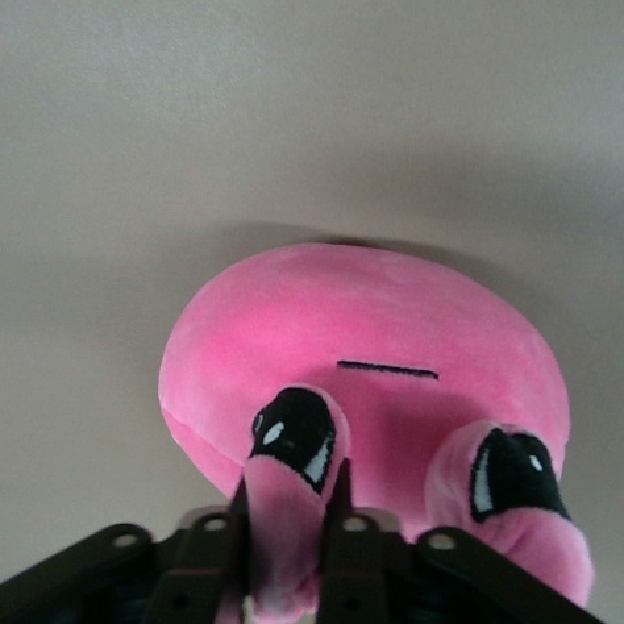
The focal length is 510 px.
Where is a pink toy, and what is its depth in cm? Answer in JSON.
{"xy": [420, 379], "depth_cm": 18.2}
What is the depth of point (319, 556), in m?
0.12
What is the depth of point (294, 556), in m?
0.12
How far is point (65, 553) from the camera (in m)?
0.11
